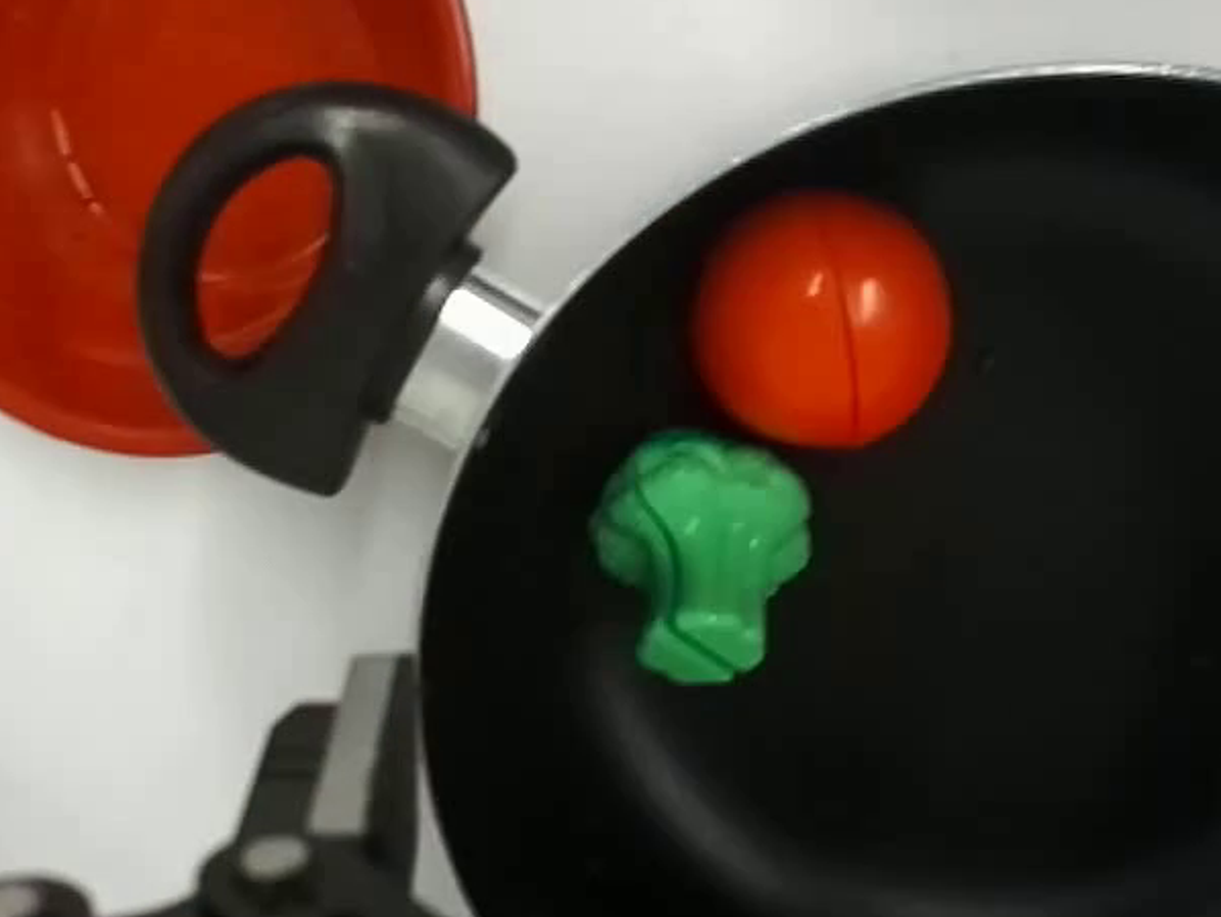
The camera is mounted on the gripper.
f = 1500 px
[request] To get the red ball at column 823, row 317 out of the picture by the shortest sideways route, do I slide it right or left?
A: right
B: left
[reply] A
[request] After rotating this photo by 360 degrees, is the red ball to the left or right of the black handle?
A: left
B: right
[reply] B
